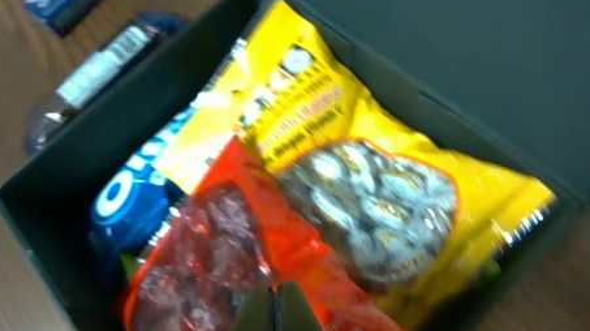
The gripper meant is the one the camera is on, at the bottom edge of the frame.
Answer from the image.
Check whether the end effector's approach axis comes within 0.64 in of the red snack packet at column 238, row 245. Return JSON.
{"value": false}
